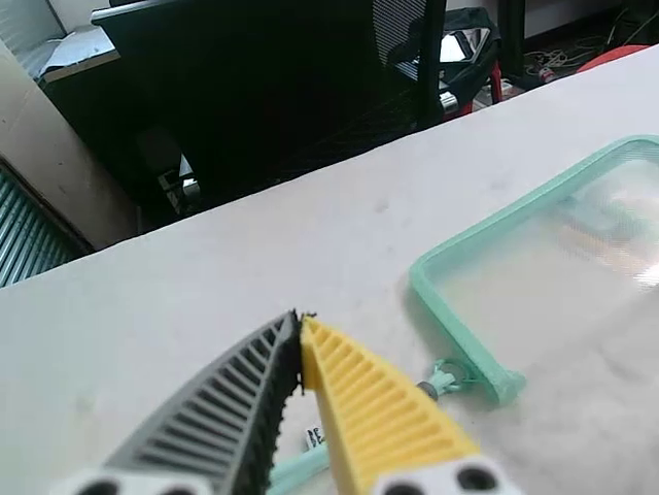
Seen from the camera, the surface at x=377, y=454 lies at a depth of 86 millimeters.
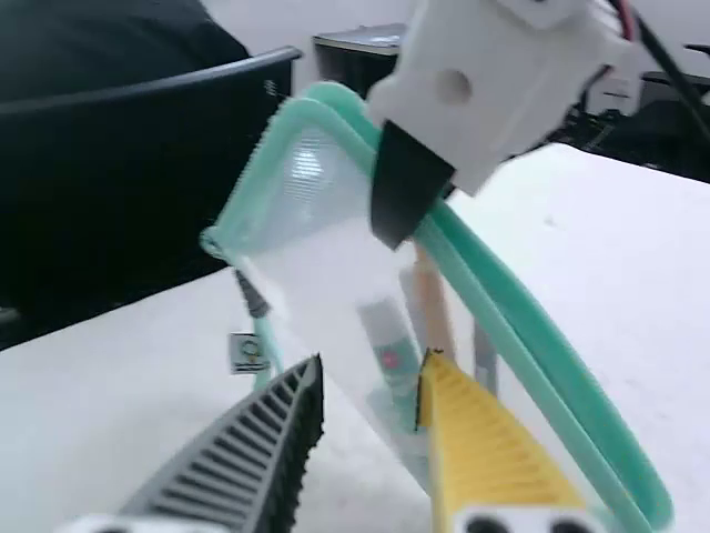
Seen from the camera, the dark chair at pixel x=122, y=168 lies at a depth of 677 millimeters.
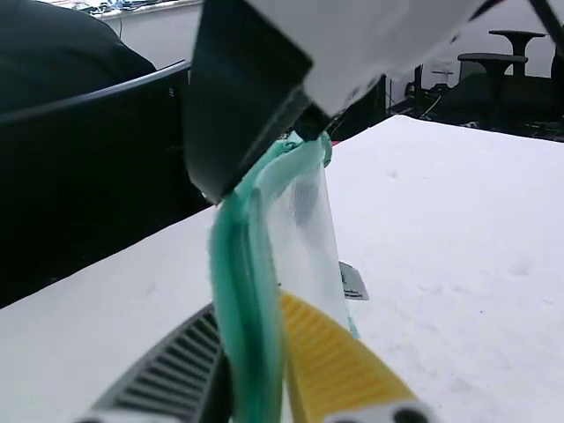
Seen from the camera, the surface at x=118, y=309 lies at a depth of 414 millimeters.
